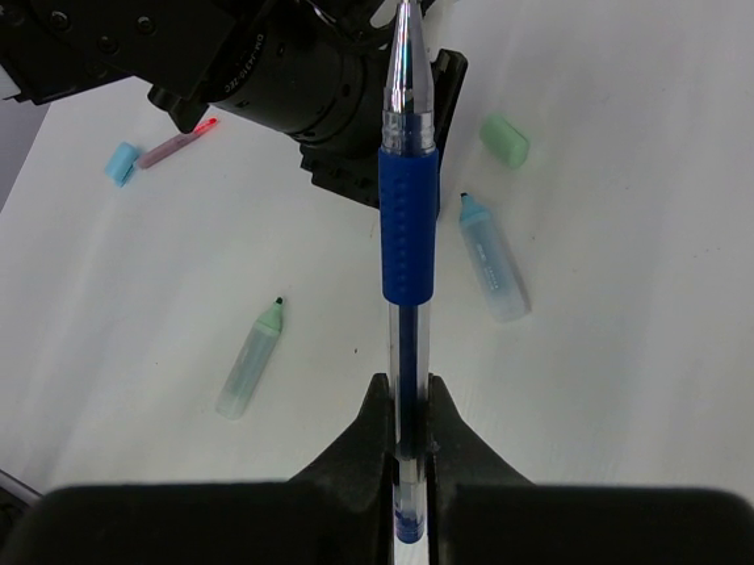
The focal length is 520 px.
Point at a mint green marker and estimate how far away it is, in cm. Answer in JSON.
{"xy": [252, 360], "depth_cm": 40.8}
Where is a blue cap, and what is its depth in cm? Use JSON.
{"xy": [121, 164], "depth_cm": 53.3}
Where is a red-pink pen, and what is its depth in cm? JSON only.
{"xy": [162, 151], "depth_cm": 52.4}
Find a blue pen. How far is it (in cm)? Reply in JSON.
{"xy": [407, 154], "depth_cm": 8.3}
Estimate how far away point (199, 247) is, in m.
0.47
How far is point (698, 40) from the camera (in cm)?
34.9
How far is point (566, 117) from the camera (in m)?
0.37
